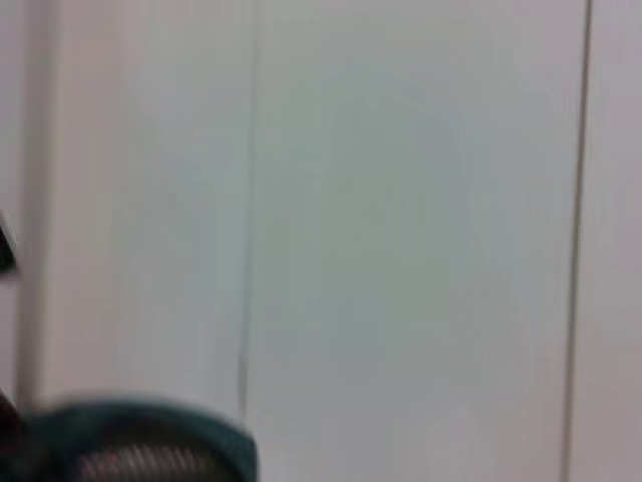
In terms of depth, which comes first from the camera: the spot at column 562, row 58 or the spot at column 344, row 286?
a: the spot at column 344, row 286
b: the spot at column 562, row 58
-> b
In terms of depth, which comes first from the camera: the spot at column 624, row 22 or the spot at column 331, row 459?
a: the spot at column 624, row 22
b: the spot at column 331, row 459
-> a
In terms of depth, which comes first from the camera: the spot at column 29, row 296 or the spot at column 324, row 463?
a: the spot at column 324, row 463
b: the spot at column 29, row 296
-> a
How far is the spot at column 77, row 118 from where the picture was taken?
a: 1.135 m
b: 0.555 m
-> a
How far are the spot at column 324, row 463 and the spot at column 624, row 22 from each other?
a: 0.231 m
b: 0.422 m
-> b
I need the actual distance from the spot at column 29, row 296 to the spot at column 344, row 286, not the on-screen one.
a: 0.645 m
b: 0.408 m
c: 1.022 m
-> c
